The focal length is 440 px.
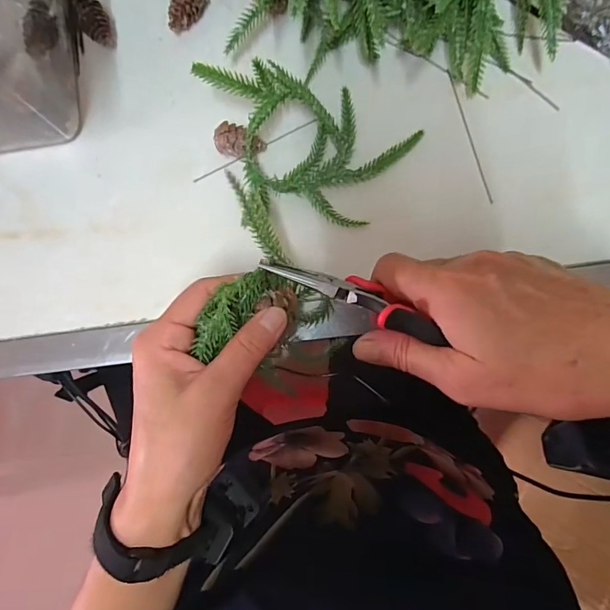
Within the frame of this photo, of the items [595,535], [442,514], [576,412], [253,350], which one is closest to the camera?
[576,412]

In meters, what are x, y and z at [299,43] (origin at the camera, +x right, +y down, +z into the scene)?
(-0.006, -0.192, 0.330)

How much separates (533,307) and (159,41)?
0.319m

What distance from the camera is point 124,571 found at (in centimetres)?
21.7

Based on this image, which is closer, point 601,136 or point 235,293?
point 235,293

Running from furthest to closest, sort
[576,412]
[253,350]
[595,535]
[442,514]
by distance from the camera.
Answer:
[595,535], [442,514], [253,350], [576,412]

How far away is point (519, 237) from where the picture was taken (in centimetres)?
31.9

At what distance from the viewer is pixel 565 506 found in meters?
0.717

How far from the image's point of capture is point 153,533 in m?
0.211

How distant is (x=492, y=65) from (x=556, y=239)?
0.425ft

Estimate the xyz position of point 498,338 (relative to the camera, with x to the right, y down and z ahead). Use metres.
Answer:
(0.081, 0.015, 0.194)

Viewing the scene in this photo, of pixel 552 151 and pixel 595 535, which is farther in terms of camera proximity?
pixel 595 535

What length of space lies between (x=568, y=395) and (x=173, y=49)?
1.118 ft

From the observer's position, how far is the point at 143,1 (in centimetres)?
33.2

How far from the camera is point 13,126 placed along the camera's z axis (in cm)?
28.9

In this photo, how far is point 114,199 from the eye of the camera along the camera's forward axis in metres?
0.326

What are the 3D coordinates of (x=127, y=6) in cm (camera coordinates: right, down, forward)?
(-13.8, -22.9, 33.2)

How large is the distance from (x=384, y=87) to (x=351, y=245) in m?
0.116

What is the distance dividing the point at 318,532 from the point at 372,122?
0.285 meters

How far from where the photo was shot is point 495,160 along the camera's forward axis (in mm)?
326

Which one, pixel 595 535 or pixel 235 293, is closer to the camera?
pixel 235 293

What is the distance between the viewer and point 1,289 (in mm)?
318

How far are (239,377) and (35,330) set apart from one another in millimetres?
203
